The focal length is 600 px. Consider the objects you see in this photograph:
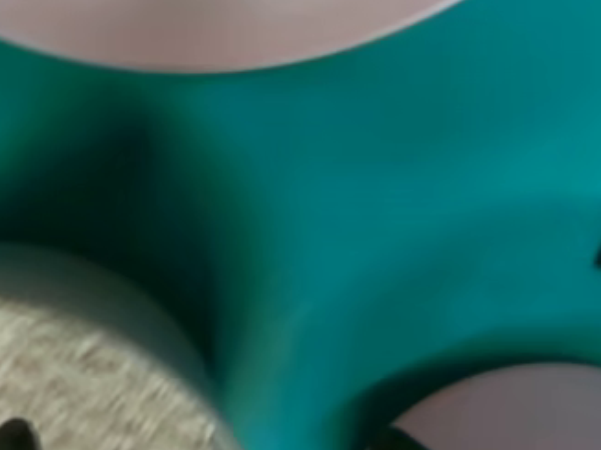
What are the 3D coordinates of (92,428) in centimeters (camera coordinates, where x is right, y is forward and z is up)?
(-5.2, 14.2, -5.1)

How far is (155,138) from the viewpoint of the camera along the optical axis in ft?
0.433

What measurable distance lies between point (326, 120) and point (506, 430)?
0.077 meters

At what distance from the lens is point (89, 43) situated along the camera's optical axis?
105 millimetres

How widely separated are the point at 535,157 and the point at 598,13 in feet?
0.103

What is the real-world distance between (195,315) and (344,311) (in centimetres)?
3.8

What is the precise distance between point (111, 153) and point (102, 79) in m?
0.016

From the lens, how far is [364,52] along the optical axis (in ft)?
0.433

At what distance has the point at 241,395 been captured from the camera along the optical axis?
0.522 ft

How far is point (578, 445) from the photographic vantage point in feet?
0.403

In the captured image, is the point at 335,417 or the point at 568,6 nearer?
the point at 568,6

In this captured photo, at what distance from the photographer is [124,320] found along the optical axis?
0.131 meters

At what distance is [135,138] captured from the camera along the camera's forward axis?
0.430 feet

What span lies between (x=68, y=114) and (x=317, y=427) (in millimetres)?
106

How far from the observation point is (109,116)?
129mm

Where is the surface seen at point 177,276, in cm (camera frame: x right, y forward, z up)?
(-3.0, 14.5, -1.3)

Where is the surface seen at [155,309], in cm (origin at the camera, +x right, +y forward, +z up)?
(-3.6, 14.3, -2.1)

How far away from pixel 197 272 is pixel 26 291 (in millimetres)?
41

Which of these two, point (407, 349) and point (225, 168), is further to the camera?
point (407, 349)

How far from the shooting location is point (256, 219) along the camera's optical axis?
14.2 centimetres

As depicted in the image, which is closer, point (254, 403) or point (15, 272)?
point (15, 272)
